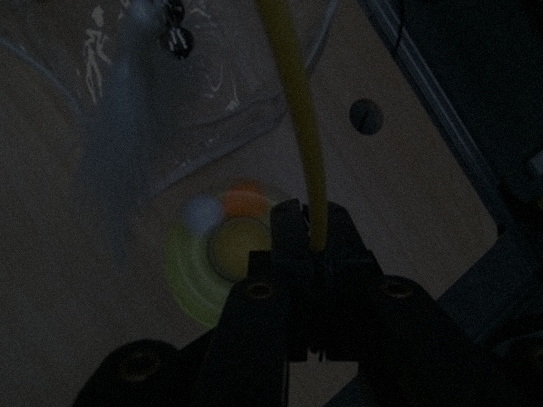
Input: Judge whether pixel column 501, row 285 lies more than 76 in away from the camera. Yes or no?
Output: No
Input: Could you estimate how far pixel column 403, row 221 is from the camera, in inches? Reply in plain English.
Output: Pixel column 403, row 221 sits about 19.0 in away.
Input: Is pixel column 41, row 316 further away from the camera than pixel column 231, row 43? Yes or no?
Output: No
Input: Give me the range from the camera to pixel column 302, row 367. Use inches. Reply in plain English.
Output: 16.9 in from the camera.
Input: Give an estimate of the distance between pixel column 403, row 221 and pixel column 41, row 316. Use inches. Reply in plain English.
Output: About 16.8 in.
